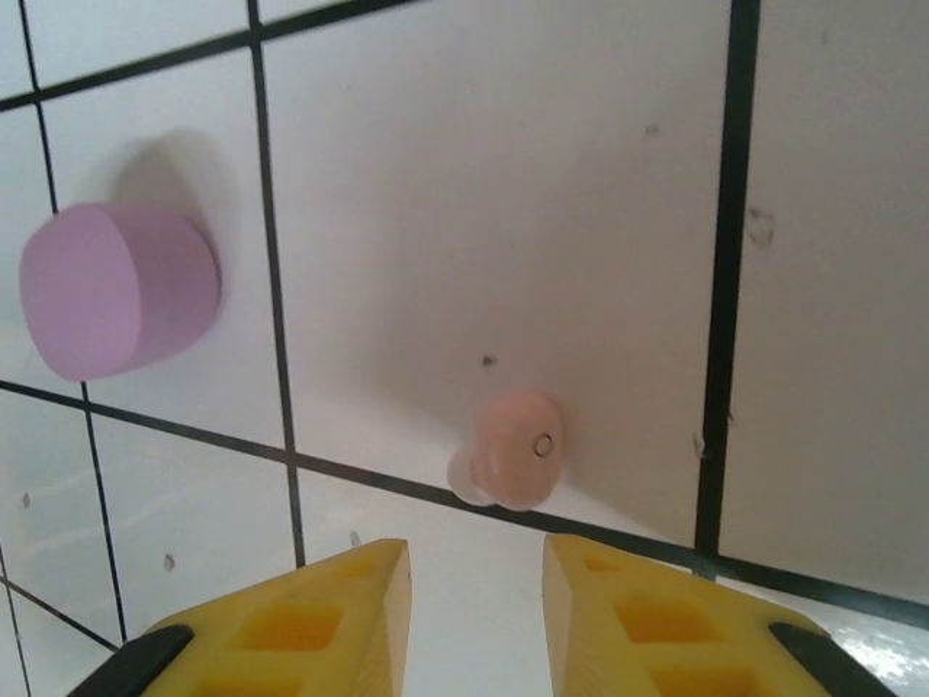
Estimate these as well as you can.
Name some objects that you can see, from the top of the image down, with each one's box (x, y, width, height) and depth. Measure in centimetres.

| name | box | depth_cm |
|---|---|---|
| small pink rubber toy | [19, 203, 200, 177] | 13.3 |
| small pink rubber toy | [449, 391, 114, 120] | 10.1 |

